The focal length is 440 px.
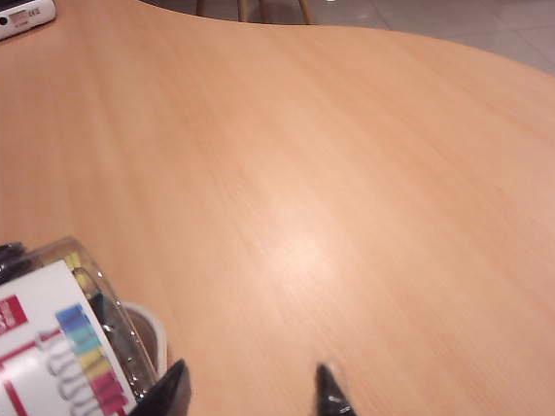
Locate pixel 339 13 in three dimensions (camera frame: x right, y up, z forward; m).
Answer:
(0.359, 1.124, 2.529)

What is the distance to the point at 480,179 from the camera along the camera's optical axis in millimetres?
424

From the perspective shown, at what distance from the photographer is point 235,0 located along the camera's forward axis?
2.759m

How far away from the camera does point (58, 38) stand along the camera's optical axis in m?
0.684

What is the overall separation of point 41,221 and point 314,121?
0.970ft

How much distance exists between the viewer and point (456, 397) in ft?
0.931

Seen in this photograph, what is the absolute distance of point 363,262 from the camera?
36.1cm

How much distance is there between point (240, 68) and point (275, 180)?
0.762 ft

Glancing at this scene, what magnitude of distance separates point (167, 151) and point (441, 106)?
0.318m

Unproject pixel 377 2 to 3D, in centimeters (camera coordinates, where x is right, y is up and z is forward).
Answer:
(59.5, 122.1, 259.9)

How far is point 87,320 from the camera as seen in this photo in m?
0.169

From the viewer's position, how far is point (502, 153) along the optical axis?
0.449 metres

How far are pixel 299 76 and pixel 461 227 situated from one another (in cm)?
30.1

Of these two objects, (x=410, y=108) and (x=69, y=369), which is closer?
(x=69, y=369)

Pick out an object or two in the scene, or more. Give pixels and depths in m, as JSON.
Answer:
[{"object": "jar", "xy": [51, 352], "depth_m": 0.161}]

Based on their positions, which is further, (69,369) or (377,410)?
(377,410)

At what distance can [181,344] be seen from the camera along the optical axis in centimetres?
32.0

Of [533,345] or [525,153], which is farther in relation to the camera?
[525,153]
